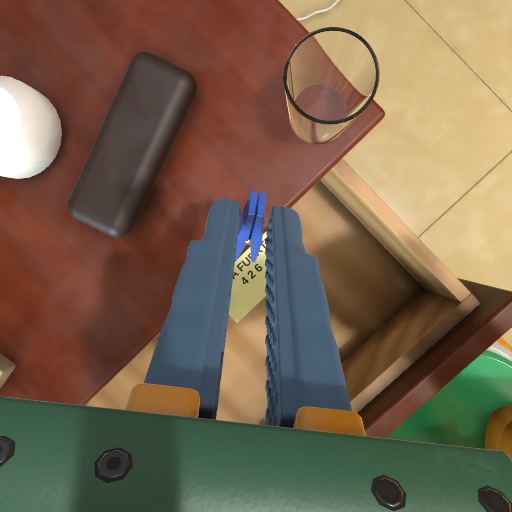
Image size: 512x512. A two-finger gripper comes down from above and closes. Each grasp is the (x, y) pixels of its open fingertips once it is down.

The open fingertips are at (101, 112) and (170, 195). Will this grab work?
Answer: Yes

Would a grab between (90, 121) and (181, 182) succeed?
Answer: Yes

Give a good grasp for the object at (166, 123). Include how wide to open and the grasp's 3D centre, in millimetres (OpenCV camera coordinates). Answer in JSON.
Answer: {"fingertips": [[94, 128], [179, 170]], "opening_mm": 71, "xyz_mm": [-87, -78, 302]}

